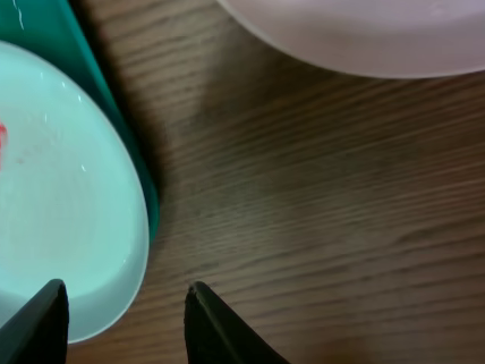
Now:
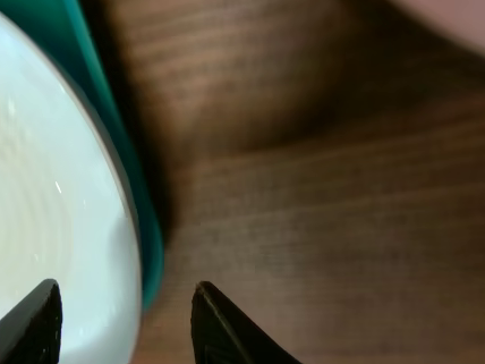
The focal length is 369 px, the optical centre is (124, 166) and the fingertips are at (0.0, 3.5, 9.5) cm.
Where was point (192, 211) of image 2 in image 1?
[174, 173]
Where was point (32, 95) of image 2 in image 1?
[60, 108]
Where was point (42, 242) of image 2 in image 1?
[73, 210]
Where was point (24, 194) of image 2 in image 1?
[58, 177]
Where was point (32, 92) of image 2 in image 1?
[60, 106]
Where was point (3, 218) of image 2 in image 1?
[44, 197]
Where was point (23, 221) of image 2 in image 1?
[58, 197]
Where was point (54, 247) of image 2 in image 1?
[83, 213]
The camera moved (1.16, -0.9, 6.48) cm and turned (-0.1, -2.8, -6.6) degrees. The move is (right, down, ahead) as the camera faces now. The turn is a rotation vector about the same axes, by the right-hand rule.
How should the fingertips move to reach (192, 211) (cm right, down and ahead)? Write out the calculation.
In image 1: (174, 173)
Lens distortion: small
With the camera's turn undone = (174, 173) rotated by (0.1, 2.8, 6.6) degrees = (191, 179)
Shift in y = 179 - 211 = -32 px
Pixels from centre = 179 - 166 = 13 px
Depth = (focal length * move down - pixels from centre * move ahead) / shift = (369 * (-0.9) - 13 * 6.48) / (-32) = (-332.1 - 84.24) / (-32) = -416.34 / (-32) = 13.0 cm
Right of the camera = (x - centre x) * depth / focal length = (192 - 124) * 13.0 / 369 = 2.4 cm
Down from the camera = (y - centre y) * depth / focal length = (211 - 166) * 13.0 / 369 = 1.6 cm
Offset = (right, down, depth) - fingertips = (2.4, 1.6, 13.0) - (0.0, 3.5, 9.5) = (2.4, -1.9, 3.5) cm
Between the fingers? no
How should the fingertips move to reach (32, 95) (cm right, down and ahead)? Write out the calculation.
In image 1: (60, 108)
Lens distortion: small
With the camera's turn undone = (60, 108) rotated by (0.1, 2.8, 6.6) degrees = (85, 102)
Shift in x = 85 - 32 = 53 px
Pixels from centre = 85 - 124 = -39 px
Depth = (focal length * move right - pixels from centre * move ahead) / shift = (369 * 1.16 - (-39) * 6.48) / 53 = (428.04 - (-252.72)) / 53 = 680.76 / 53 = 12.8 cm
Right of the camera = (x - centre x) * depth / focal length = (32 - 124) * 12.8 / 369 = -3.2 cm
Down from the camera = (y - centre y) * depth / focal length = (95 - 166) * 12.8 / 369 = -2.5 cm
Offset = (right, down, depth) - fingertips = (-3.2, -2.5, 12.8) - (0.0, 3.5, 9.5) = (-3.2, -6.0, 3.3) cm
Between the fingers? no
